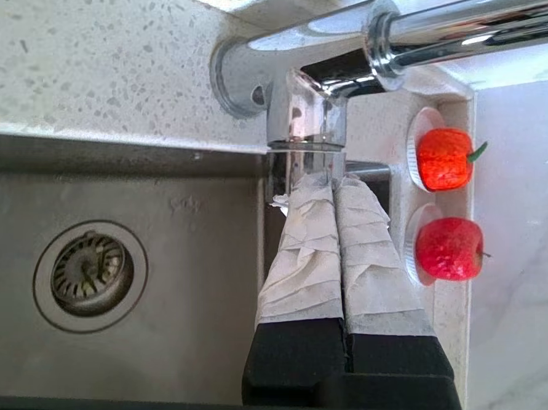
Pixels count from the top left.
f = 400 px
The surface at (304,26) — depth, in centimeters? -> Roughly 22.3 centimeters.
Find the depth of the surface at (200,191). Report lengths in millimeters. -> Roughly 501 millimeters.
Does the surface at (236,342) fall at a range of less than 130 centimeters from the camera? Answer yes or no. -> Yes.
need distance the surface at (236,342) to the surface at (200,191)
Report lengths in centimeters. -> Roughly 23.1 centimeters.
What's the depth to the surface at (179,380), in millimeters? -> Roughly 505 millimeters.
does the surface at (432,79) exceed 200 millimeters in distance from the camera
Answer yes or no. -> Yes.
